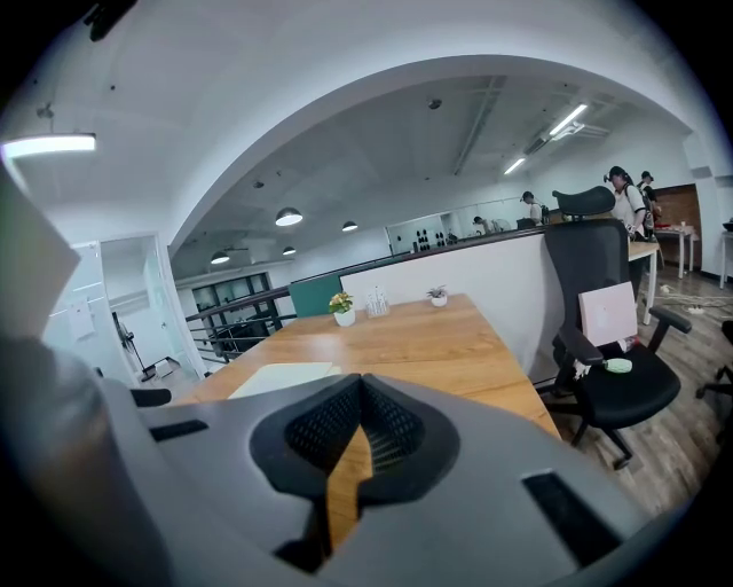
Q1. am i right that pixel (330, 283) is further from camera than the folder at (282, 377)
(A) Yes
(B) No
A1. A

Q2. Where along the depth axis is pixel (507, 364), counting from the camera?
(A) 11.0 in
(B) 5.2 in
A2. A

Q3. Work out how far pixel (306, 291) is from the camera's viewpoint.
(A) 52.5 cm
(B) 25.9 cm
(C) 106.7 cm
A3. C

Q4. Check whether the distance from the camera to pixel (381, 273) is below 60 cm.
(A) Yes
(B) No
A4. B

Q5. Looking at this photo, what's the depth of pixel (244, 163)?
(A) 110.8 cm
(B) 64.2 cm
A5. A

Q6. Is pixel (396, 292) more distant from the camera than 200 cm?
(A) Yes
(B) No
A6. B

